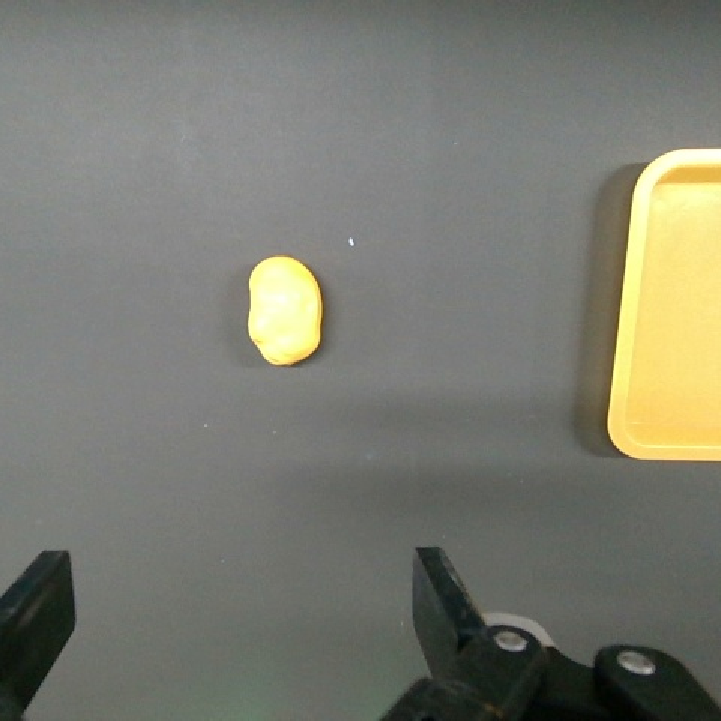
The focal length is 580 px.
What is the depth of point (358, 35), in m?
0.488
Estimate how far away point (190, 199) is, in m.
0.525
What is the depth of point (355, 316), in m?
0.537
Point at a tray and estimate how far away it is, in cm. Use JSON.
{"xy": [685, 364], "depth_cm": 52.3}
